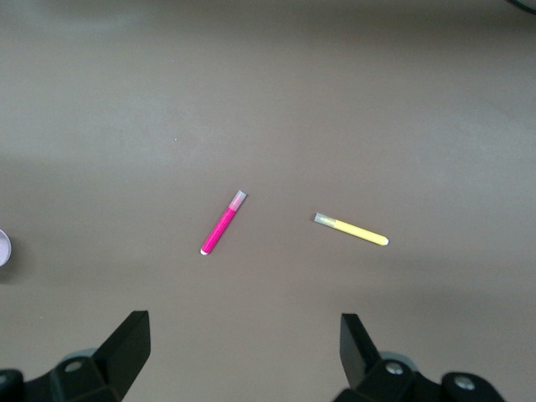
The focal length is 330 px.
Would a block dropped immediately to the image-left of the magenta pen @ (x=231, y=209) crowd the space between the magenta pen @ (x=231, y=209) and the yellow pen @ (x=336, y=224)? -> no
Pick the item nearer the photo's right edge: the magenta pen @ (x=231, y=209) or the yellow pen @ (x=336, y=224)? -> the yellow pen
